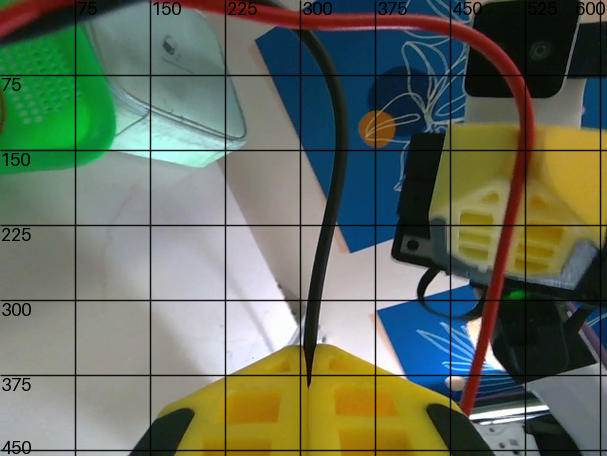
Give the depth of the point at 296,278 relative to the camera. 75.5 cm
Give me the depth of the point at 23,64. 33.6 cm
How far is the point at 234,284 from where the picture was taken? 56.9 cm
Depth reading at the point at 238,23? 64.4 cm
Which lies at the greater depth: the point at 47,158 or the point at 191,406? The point at 47,158
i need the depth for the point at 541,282 13.7 cm
